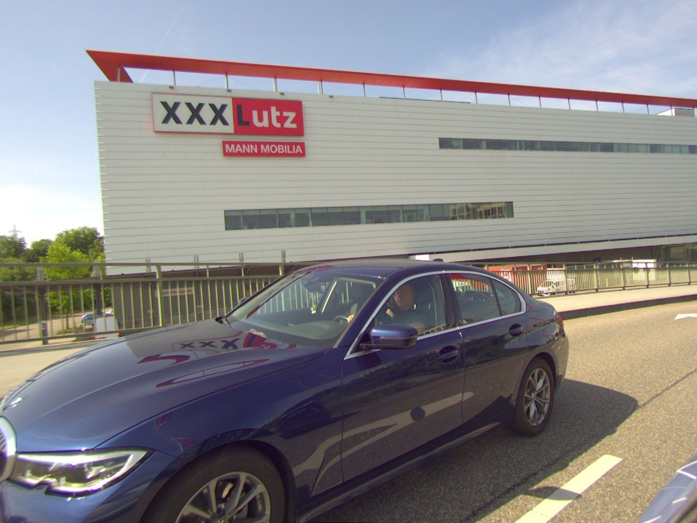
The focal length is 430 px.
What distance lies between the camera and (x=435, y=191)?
2474 inches

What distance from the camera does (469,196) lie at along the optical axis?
6465 cm

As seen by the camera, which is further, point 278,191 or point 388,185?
point 388,185

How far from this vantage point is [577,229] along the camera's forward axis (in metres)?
71.4

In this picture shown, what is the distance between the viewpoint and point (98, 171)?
4805cm

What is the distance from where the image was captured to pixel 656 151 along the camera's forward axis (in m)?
77.8

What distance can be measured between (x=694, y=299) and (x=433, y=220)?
1857 inches

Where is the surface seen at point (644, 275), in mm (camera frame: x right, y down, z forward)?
(14033, 653, 20768)

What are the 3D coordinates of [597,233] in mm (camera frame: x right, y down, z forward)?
(41661, -4474, 72891)

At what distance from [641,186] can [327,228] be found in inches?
2285

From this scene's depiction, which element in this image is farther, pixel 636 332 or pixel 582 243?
pixel 582 243

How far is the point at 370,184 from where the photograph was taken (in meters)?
59.3

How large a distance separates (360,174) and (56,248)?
38.3m

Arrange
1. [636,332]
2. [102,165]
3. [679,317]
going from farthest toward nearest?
[102,165]
[679,317]
[636,332]

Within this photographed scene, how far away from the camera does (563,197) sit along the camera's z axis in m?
70.6

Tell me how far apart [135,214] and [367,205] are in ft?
94.7

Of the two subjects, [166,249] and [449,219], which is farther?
[449,219]

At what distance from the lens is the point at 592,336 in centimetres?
828

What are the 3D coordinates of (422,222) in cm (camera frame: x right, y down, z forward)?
(1053, -536, 6191)

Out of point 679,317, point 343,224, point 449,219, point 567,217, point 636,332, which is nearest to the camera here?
point 636,332

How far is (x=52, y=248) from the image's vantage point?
5115 centimetres

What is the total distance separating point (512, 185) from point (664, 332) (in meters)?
62.9

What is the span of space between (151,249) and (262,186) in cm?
1500
